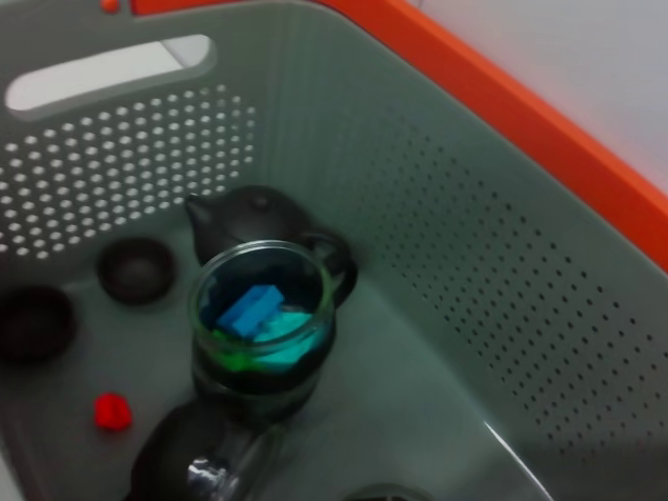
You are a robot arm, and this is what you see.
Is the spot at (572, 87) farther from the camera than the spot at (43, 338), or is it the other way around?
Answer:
the spot at (43, 338)
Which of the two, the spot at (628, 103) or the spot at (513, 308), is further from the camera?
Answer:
the spot at (513, 308)
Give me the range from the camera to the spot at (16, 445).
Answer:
34.8cm
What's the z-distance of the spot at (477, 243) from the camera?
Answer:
36.0cm
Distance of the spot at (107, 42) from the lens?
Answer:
32.8cm
